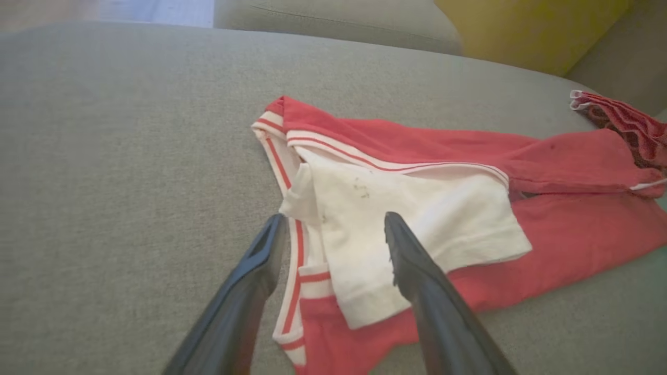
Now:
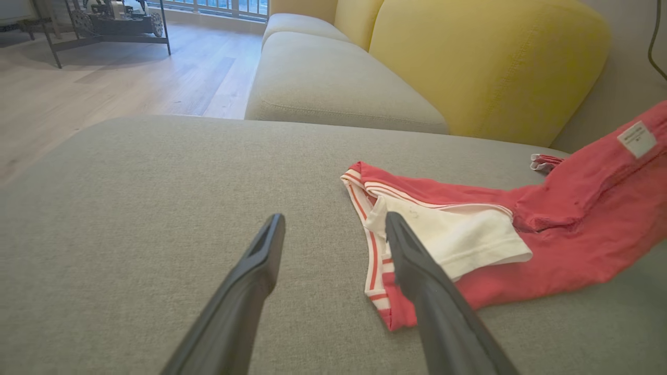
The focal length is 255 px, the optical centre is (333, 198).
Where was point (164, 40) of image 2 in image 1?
out of view
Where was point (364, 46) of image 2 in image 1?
out of view
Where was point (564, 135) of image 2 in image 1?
[584, 63]
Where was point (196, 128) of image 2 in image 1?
[160, 43]
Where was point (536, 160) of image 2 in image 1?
[578, 98]
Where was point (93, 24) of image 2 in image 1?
out of view
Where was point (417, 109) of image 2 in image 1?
[431, 20]
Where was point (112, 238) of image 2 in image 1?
[75, 241]
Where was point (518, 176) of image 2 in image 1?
[561, 116]
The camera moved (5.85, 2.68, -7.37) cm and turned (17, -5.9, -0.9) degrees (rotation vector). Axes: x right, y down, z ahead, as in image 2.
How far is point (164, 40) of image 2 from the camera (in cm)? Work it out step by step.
Same point in image 1: out of view, so can't triangulate
Depth ≈ 191.6 cm
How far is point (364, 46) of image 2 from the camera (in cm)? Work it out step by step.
Same point in image 1: out of view, so can't triangulate
Depth ≈ 156.8 cm
